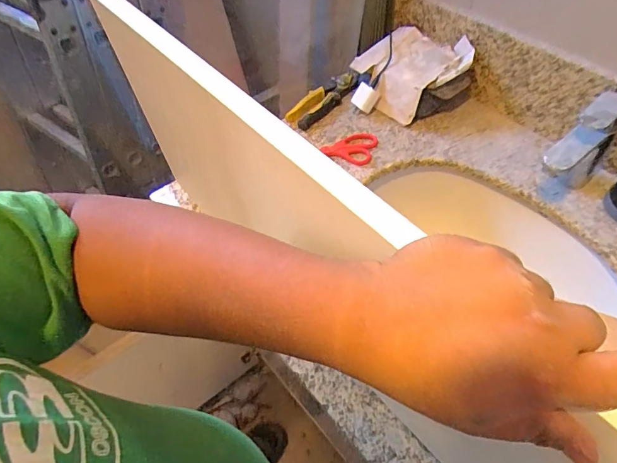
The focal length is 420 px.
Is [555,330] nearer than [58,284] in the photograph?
Yes

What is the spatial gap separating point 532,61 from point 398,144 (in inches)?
10.10

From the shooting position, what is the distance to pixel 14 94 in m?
1.14

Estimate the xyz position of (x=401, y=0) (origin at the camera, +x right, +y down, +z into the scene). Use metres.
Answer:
(0.188, -0.459, 0.790)

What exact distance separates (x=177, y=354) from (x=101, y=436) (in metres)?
1.02

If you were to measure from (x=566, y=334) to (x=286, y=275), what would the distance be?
0.14 m

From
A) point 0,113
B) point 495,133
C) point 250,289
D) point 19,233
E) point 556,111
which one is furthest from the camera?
point 0,113

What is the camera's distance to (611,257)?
22.21 inches

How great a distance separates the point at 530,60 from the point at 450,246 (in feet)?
1.96

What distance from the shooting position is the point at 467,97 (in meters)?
0.77

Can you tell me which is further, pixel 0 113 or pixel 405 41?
pixel 0 113

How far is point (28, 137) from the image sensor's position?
1237 millimetres

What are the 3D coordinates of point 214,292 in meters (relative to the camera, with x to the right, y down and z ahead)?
(-0.052, 0.035, 0.249)

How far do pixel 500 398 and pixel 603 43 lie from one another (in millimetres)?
907

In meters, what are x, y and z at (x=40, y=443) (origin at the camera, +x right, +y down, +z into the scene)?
(-0.121, 0.097, 0.209)

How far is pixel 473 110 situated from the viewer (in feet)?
2.50

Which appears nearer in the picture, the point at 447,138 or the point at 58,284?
the point at 58,284

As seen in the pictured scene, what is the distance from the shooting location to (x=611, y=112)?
18.87 inches

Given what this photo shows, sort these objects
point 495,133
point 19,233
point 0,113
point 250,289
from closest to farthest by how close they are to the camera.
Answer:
point 250,289, point 19,233, point 495,133, point 0,113

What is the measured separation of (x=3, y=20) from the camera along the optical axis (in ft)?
3.23

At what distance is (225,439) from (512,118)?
2.309ft

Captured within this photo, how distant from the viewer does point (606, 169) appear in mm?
640

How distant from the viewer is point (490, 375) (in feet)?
0.59
